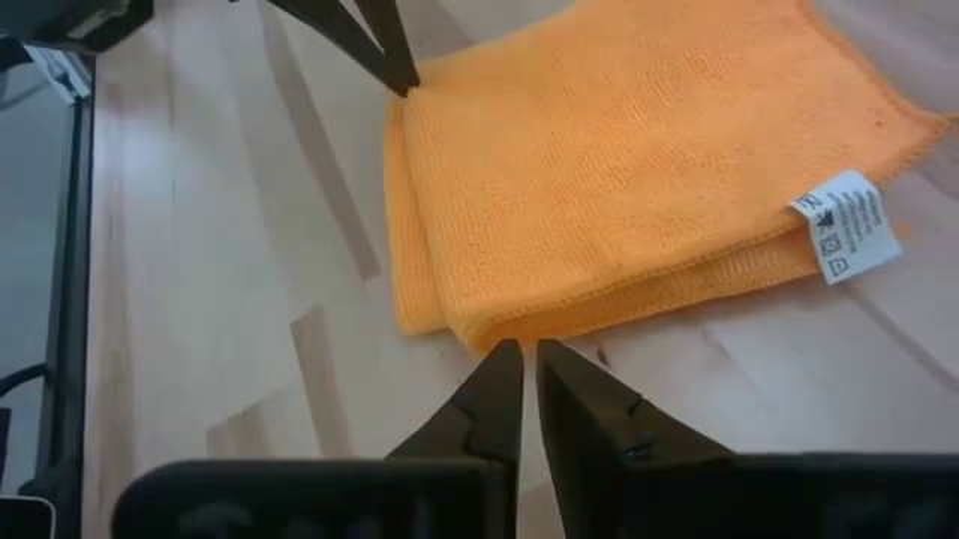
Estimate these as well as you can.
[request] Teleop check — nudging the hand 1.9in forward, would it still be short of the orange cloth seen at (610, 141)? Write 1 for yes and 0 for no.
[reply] 1
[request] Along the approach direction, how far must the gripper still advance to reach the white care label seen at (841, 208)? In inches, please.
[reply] 1.3in
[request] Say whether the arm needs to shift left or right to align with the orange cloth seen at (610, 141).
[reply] Right
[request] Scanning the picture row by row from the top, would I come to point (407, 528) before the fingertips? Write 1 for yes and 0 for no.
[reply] 0
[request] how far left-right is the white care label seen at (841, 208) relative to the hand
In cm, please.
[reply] 8.8cm right
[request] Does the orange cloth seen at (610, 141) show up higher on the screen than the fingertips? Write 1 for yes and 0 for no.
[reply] 1
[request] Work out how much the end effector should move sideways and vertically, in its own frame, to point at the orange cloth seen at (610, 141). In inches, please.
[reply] 1.4in right / 1.5in up
